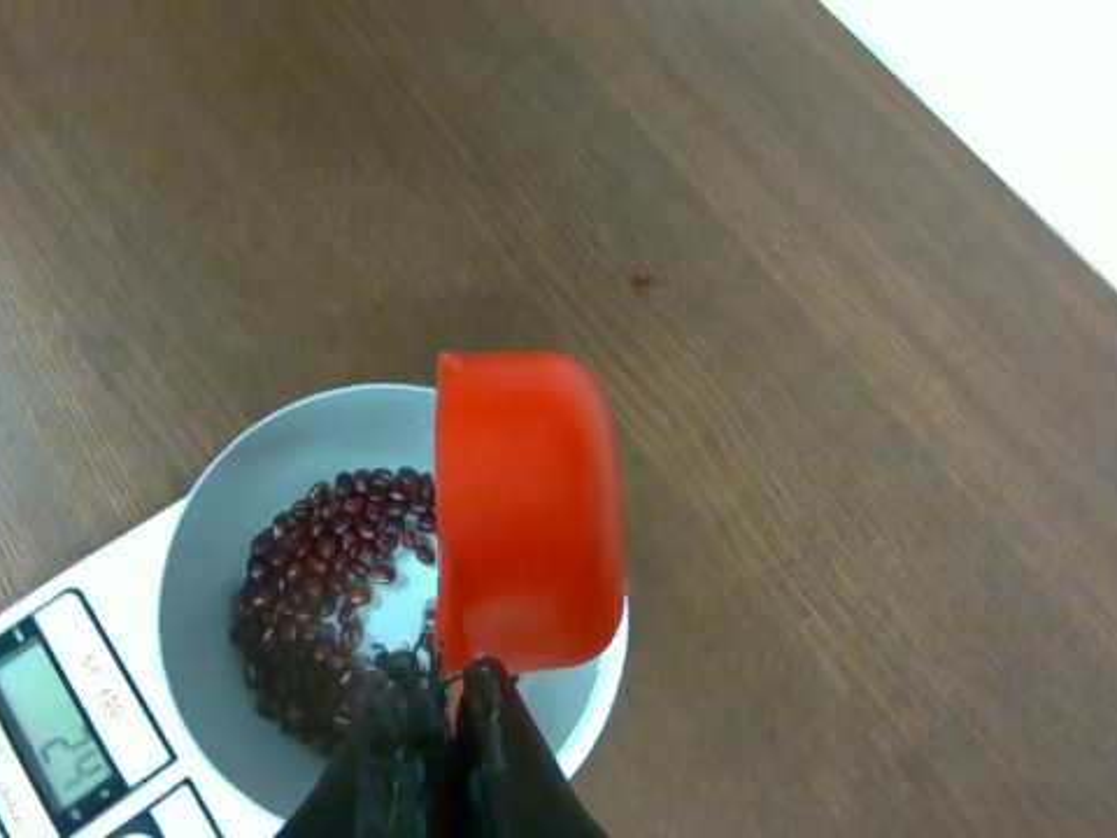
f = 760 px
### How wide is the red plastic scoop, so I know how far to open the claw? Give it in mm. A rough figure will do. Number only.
29

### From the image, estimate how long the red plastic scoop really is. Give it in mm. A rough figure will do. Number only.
49

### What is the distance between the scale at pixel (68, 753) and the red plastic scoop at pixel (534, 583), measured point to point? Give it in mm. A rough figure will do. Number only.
204

